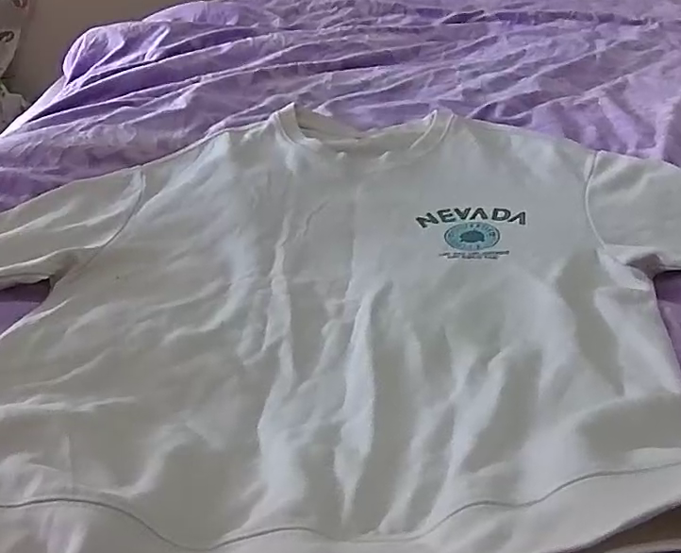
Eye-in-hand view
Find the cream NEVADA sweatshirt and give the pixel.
<343, 342>
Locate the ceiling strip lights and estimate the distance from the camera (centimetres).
I can't see the ceiling strip lights here.
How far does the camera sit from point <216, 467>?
35.8 centimeters.
